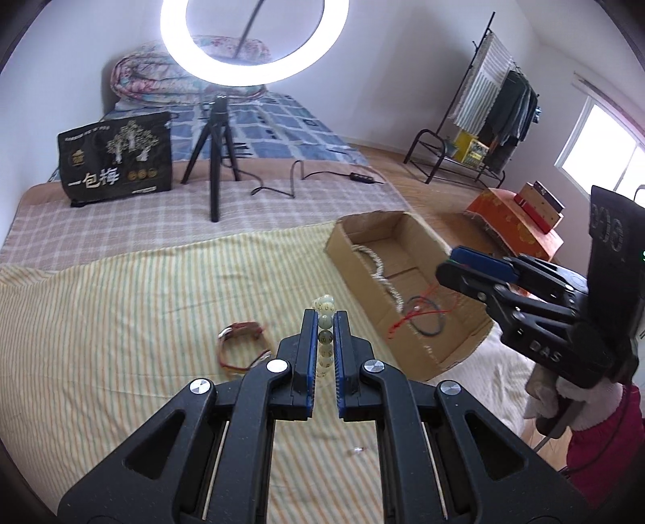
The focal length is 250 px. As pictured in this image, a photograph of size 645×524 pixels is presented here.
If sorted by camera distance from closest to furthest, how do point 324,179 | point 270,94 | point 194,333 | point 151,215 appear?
point 194,333 → point 151,215 → point 324,179 → point 270,94

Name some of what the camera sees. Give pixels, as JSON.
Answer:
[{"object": "pale bead bracelet", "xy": [325, 312]}]

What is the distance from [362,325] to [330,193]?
1.020 feet

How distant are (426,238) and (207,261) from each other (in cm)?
35.7

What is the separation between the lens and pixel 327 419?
220 millimetres

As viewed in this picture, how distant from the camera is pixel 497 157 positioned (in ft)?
6.21

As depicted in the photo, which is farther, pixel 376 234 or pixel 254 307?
pixel 376 234

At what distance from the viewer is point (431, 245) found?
406mm

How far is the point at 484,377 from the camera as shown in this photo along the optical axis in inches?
11.94

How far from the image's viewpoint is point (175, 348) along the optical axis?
0.717 feet

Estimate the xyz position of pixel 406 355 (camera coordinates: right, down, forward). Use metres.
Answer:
(0.101, 0.122, 0.273)

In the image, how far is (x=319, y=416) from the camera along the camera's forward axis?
22.0 cm

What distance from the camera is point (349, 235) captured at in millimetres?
400

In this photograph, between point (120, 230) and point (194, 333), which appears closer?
point (194, 333)

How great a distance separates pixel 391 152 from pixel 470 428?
2290 mm

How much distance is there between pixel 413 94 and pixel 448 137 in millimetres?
464

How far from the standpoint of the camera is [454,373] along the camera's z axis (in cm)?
29.6

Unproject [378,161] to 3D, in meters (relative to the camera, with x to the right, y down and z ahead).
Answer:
(0.411, -0.698, 1.746)
